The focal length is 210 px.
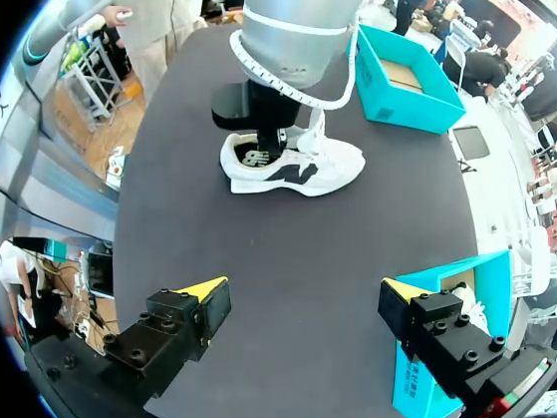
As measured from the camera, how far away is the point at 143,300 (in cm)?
35.8

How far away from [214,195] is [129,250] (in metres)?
0.249

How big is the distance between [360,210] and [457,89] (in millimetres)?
2076

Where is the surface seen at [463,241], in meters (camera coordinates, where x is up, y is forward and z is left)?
(-0.097, 0.409, -0.509)

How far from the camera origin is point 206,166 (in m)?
0.446

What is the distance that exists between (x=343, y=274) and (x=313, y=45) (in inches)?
15.09

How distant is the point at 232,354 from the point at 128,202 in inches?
16.22

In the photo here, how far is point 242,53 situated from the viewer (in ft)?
0.454

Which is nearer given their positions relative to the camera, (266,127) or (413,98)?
(266,127)

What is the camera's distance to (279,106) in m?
0.229

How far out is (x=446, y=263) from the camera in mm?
394

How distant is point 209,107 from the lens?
1.622 feet

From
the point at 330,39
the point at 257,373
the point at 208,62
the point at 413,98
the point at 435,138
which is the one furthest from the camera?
the point at 208,62

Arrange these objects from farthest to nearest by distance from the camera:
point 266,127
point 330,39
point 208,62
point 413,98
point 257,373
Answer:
point 208,62 > point 413,98 > point 257,373 > point 266,127 > point 330,39

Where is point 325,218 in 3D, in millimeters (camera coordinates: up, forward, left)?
(-20, 420, -95)

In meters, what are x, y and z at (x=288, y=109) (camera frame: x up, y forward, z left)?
(0.123, 0.238, -0.010)

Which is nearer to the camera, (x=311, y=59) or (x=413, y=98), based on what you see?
(x=311, y=59)

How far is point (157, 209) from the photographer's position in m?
0.415

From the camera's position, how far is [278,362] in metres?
0.336

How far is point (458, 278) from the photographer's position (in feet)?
1.232

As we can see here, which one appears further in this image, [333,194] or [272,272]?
[333,194]

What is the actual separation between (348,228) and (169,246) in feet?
1.230

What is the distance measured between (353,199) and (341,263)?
0.142 meters
